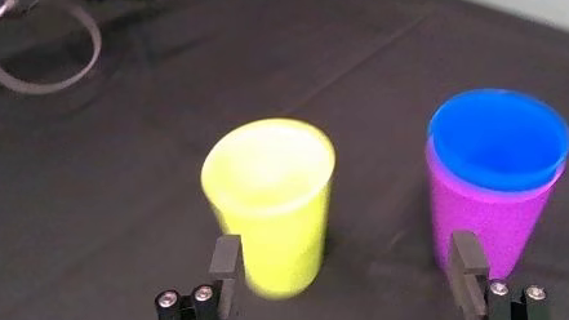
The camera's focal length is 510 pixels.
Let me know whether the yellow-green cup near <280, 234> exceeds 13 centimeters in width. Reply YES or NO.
NO
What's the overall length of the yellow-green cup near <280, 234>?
9.9 centimeters
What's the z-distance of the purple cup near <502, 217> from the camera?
23.6 centimeters
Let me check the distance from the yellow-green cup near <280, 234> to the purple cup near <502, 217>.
10.4 centimeters
